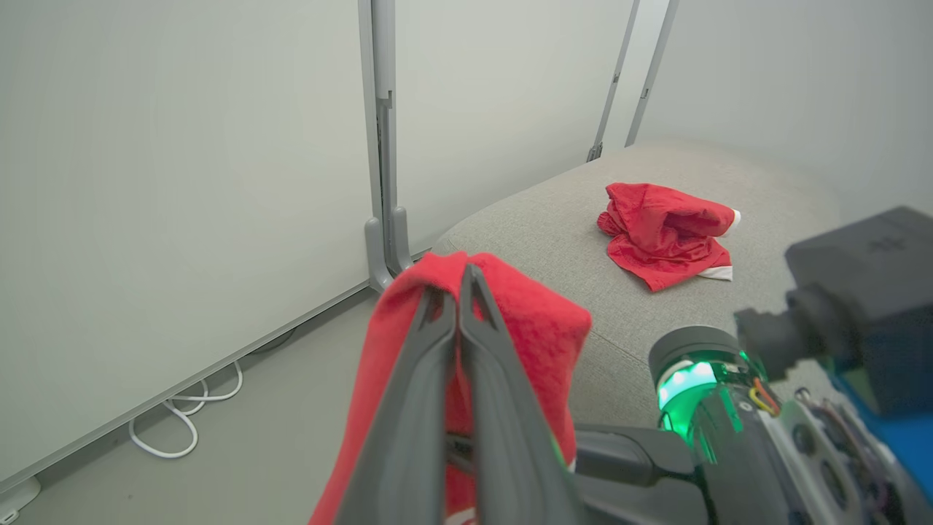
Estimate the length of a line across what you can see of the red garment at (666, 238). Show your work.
True size ≈ 13.6 cm
Edge pixels: (659, 290), (673, 188)
Size in pixels = √((673 − 659)² + (290 − 188)²) = 103 px
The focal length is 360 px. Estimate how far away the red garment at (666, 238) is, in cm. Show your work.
Distance = focal length × true size / size in pixels = 360 × 13.6 / 103 = 47.5 cm
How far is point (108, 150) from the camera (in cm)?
41.8
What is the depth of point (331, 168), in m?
0.672
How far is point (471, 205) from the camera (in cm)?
108.3
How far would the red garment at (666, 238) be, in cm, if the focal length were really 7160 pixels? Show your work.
Distance = focal length × true size / size in pixels = 7160 × 13.6 / 103 = 945.4 cm
